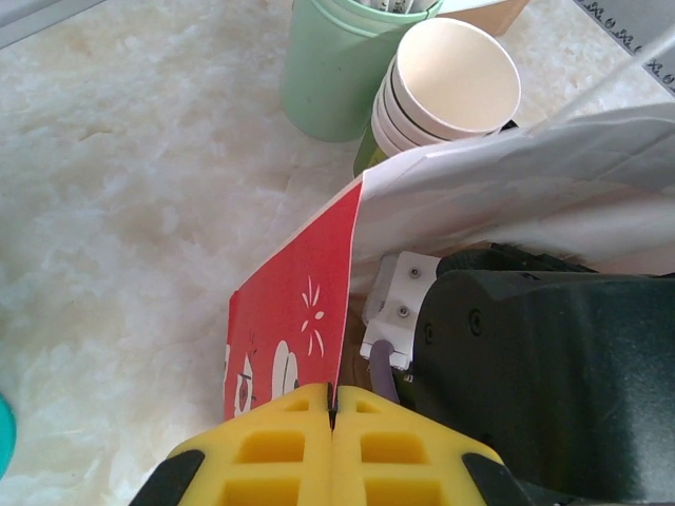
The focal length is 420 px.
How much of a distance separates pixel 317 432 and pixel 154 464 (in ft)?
0.971

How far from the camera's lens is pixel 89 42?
389 millimetres

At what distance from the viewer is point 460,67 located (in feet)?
0.989

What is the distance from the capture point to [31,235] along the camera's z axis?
331mm

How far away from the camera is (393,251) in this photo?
20.8 centimetres

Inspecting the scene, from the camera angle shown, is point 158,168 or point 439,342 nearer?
point 439,342

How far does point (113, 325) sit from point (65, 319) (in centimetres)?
3.5

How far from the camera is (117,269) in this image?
0.338 metres

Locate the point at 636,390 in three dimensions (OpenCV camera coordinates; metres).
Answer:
(0.050, 0.022, 0.067)

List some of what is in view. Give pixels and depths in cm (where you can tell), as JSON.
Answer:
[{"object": "gift bag", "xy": [290, 337]}, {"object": "mint-green cup", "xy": [332, 73], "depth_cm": 32.8}]

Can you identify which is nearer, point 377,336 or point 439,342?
point 439,342

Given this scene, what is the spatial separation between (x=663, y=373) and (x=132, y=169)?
38.6 cm

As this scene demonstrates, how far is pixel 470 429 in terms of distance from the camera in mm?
93

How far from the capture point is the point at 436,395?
112 millimetres

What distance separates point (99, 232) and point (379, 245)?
26.1cm

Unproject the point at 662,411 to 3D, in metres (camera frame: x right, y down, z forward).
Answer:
(0.054, 0.025, 0.067)

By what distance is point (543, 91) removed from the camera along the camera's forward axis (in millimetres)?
499

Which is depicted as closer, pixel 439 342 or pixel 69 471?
pixel 439 342
